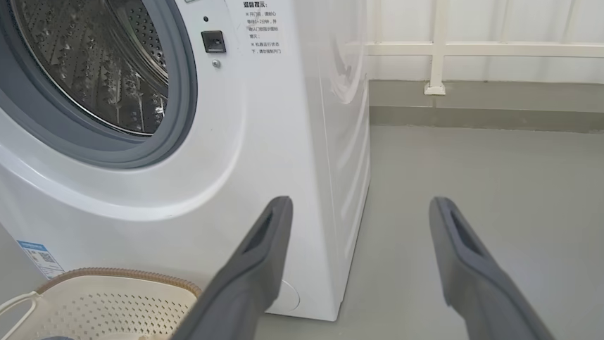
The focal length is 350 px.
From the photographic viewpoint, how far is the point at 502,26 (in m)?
0.97

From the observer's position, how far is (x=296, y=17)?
0.976ft

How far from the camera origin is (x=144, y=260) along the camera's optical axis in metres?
0.59

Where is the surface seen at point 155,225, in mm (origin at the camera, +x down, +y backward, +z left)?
(77, -525, 205)

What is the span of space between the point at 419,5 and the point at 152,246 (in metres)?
0.96

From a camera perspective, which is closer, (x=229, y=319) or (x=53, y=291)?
(x=229, y=319)

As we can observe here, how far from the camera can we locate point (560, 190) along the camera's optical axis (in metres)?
0.76

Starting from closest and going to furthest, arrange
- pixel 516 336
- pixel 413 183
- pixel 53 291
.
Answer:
1. pixel 516 336
2. pixel 53 291
3. pixel 413 183

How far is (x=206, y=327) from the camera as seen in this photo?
2.59 inches

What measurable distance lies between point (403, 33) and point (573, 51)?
0.51m

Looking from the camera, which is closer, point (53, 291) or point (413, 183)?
point (53, 291)

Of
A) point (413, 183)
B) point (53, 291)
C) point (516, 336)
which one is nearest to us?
point (516, 336)

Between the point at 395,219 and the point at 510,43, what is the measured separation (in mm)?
677

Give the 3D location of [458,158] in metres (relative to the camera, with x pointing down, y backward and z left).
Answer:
(-0.032, -0.924, -0.433)

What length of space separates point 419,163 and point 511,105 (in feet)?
1.30

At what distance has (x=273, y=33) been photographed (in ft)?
1.01

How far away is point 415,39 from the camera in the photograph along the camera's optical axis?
1.06 metres

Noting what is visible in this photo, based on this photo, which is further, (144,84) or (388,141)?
(388,141)

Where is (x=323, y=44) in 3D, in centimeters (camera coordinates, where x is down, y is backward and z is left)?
(-13.7, -37.5, -2.3)

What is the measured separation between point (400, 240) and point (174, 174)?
1.485 feet

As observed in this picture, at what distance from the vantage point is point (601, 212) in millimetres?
674

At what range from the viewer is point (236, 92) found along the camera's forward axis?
37.4 cm

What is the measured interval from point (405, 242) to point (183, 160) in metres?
0.46
